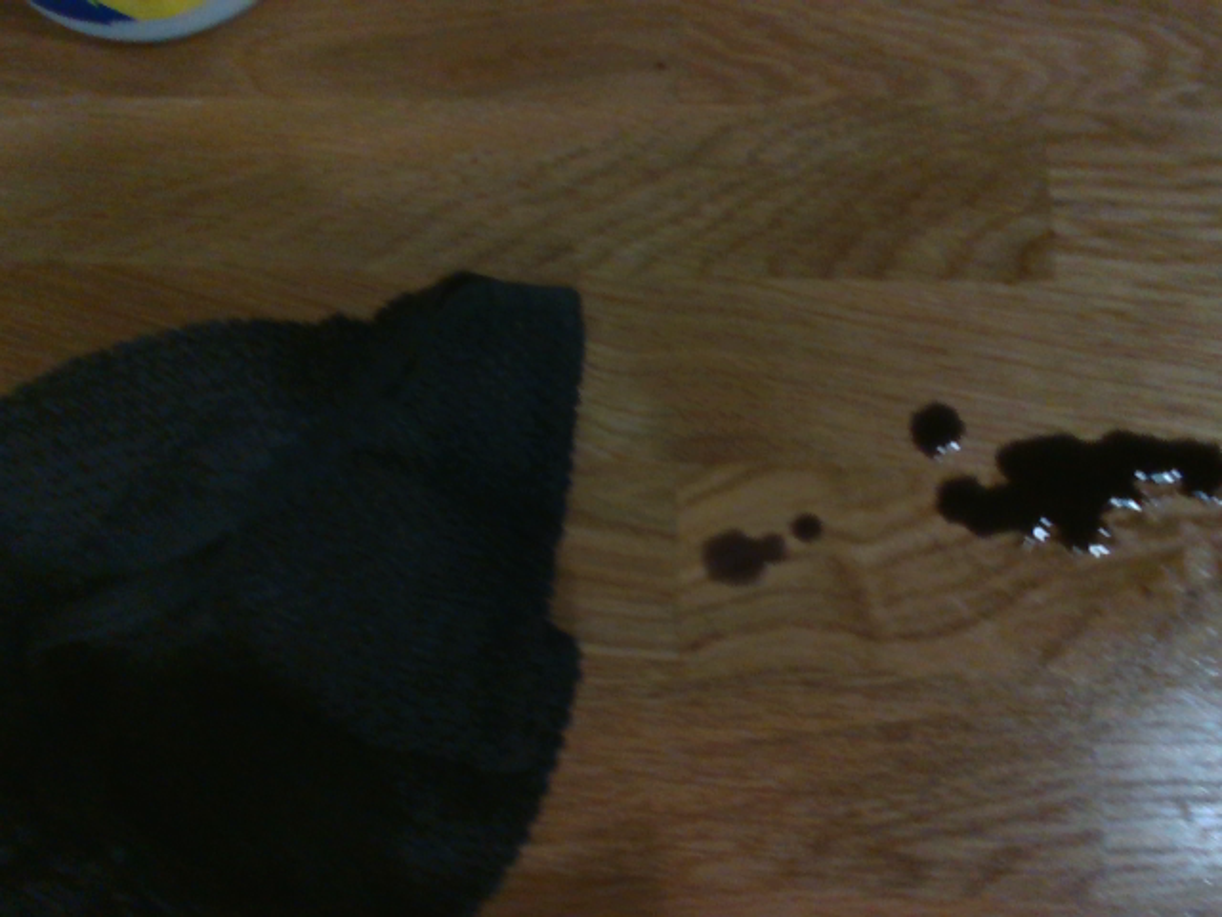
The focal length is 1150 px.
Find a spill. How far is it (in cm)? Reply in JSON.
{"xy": [1066, 478], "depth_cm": 29.1}
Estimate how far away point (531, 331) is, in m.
0.293
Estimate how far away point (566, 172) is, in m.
0.318
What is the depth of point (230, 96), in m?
0.329
